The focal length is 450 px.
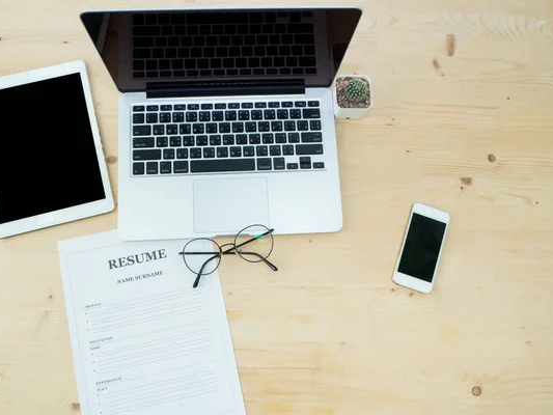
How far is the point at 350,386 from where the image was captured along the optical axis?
72 cm

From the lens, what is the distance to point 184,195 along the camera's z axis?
0.74 meters

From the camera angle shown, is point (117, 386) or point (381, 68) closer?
point (117, 386)

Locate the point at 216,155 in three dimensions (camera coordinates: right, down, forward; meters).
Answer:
(-0.10, -0.09, 0.75)

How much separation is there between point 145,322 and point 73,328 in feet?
0.38

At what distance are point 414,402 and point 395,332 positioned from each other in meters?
0.11

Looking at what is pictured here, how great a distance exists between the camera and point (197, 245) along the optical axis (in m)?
0.75

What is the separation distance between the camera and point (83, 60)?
2.61 feet

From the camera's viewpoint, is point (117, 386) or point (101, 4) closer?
point (117, 386)

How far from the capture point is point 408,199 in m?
0.78

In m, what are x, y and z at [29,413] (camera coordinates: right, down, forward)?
(-0.38, 0.32, 0.70)

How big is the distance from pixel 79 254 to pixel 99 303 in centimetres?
9

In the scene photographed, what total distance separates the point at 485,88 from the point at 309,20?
371mm

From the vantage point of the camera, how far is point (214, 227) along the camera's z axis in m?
0.74

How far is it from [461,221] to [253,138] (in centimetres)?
38

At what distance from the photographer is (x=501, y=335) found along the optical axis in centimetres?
75

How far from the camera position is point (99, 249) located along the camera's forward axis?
0.74 metres

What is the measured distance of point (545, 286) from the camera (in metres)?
0.77

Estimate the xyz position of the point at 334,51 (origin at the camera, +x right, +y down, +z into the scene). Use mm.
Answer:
(93, -251, 727)

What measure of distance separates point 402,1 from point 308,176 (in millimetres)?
390
